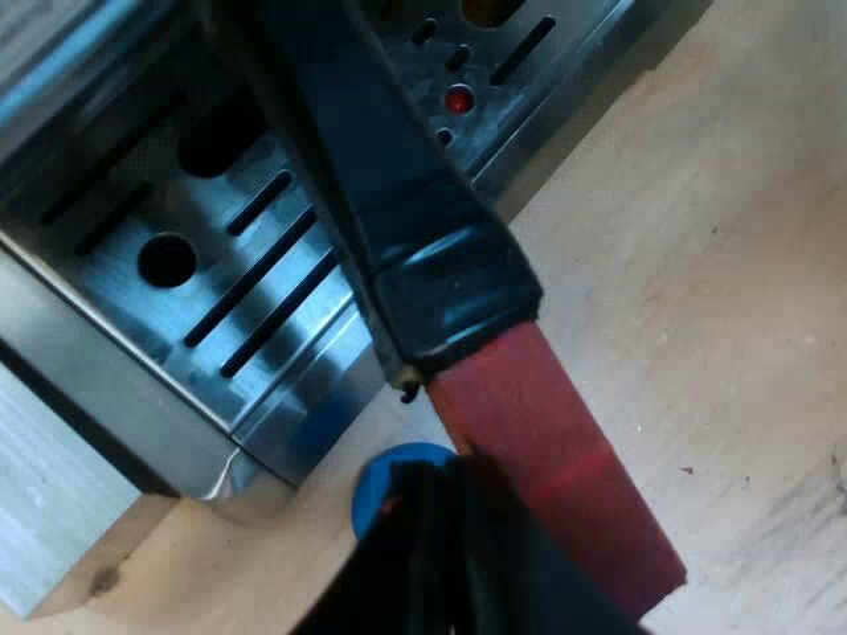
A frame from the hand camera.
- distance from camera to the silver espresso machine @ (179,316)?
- 257 millimetres
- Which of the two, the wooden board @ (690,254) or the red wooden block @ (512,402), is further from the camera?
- The wooden board
